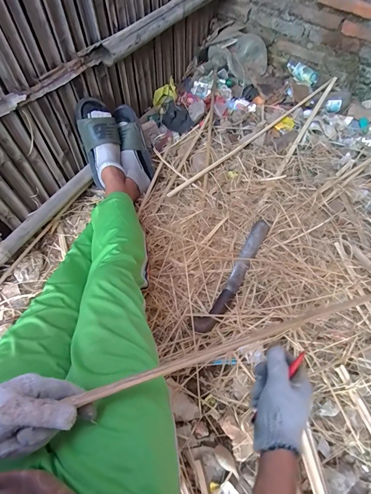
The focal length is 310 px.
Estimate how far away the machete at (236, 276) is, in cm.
85.2
